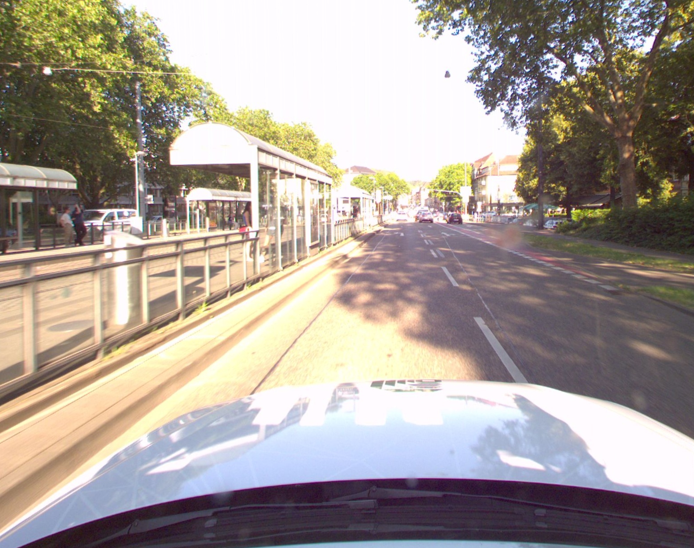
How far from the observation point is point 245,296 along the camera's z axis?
7255 mm

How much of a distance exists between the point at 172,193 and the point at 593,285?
44144mm

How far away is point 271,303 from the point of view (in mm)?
7096

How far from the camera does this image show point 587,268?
10940 mm

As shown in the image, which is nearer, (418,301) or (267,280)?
(418,301)

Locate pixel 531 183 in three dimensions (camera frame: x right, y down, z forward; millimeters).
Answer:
(20933, -9877, 46086)

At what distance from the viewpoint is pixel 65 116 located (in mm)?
30574

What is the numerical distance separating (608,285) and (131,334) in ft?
27.8

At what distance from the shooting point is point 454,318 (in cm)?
629

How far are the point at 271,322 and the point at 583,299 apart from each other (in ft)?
16.8

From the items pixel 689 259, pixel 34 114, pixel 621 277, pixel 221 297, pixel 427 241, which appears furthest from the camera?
pixel 34 114

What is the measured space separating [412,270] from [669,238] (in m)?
10.3

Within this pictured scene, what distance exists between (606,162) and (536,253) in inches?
441

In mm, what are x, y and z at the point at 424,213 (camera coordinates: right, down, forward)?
(10834, -8103, 58367)

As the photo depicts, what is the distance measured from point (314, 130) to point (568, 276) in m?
73.9

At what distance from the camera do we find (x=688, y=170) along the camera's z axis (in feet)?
90.6

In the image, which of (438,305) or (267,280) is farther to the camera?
(267,280)

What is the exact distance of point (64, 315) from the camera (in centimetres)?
595

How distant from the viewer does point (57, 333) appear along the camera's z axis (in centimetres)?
516

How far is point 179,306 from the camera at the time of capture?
5.90m

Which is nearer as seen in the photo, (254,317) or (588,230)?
(254,317)

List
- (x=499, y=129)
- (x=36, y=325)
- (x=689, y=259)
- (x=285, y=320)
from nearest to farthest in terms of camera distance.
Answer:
(x=36, y=325), (x=285, y=320), (x=689, y=259), (x=499, y=129)

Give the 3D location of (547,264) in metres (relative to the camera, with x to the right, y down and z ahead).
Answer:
(5.78, -0.24, 11.94)
